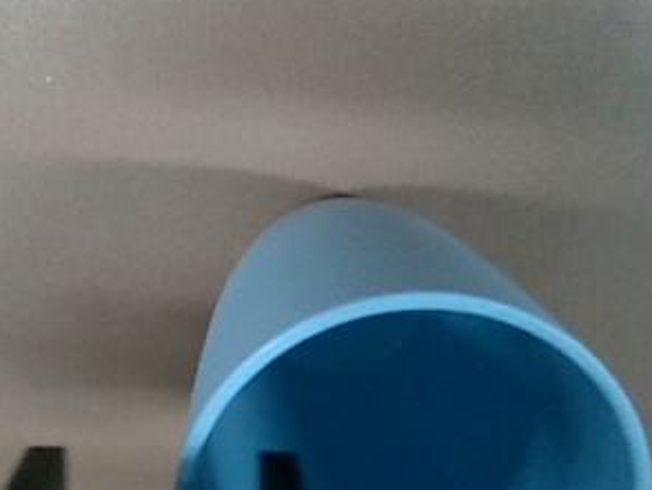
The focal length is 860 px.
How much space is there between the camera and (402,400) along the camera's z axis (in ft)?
0.77

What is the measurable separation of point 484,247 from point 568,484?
8.7 centimetres

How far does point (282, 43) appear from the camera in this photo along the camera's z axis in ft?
0.73

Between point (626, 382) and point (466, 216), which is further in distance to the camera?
point (626, 382)

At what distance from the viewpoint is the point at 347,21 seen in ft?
0.73

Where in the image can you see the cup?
(386, 309)

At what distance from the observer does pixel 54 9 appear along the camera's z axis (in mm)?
212

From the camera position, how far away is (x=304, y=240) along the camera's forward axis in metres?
0.19

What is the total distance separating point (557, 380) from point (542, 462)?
0.76 inches

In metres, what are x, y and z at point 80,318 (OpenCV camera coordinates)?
(-0.070, 0.021, 0.240)

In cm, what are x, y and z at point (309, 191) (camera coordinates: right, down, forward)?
(-0.5, -1.5, 23.5)

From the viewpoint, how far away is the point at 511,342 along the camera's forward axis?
7.91 inches

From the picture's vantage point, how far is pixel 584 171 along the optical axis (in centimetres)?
24.2

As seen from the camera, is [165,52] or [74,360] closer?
[165,52]

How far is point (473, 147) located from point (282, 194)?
0.05 metres

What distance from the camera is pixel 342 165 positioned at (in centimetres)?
23.4

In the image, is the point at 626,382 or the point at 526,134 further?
the point at 626,382

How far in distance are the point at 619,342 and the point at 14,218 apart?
175 millimetres
